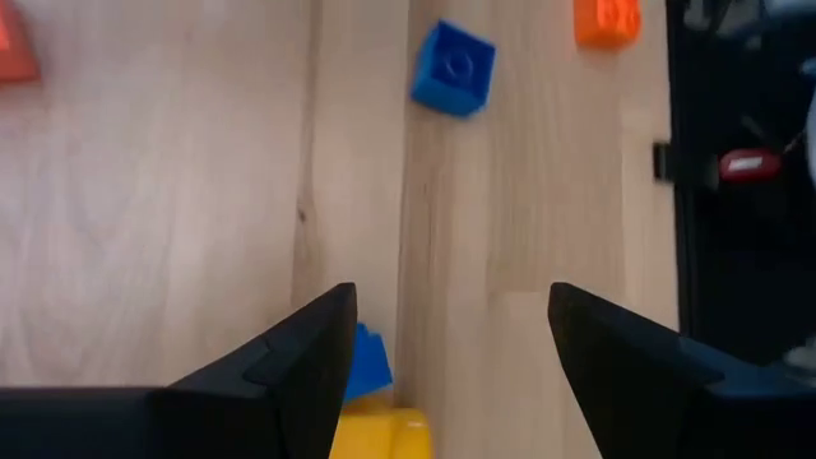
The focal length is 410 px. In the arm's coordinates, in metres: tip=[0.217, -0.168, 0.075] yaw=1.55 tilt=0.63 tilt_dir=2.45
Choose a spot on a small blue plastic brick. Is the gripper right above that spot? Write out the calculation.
Small blue plastic brick: at (457, 56)
Spot straight below the gripper: (359, 298)
Gap right in the image ≈ 0.038 m
Gap up in the image ≈ 0.110 m
Image right, in the arm's axes = (cos(yaw), sin(yaw)) = (cos(1.55), sin(1.55)) = (0.021, 1.000)
Image up, in the arm's axes = (-sin(yaw), cos(yaw)) = (-1.000, 0.021)
Move = gap right × image right + gap up × image up = 0.038 × (0.021, 1.000) + 0.110 × (-1.000, 0.021) = (-0.109, 0.040) m
Goal = tip + move = (0.217, -0.168) + (-0.109, 0.040) = (0.108, -0.128) m
Length of the move = √((-0.109)² + 0.040²) = 0.116 m
Lined up (within 0.02 m)? 0.116 ≥ 0.02, so no
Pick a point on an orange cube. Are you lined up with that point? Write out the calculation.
Orange cube: at (607, 18)
Spot straight below the gripper: (359, 298)
Gap right in the image ≈ 0.132 m
Gap up in the image ≈ 0.153 m
Image right, in the arm's axes = (cos(yaw), sin(yaw)) = (cos(1.55), sin(1.55)) = (0.021, 1.000)
Image up, in the arm's axes = (-sin(yaw), cos(yaw)) = (-1.000, 0.021)
Move = gap right × image right + gap up × image up = 0.132 × (0.021, 1.000) + 0.153 × (-1.000, 0.021) = (-0.150, 0.135) m
Goal = tip + move = (0.217, -0.168) + (-0.150, 0.135) = (0.067, -0.033) m
Length of the move = √((-0.150)² + 0.135²) = 0.202 m
Lined up (within 0.02 m)? 0.202 ≥ 0.02, so no
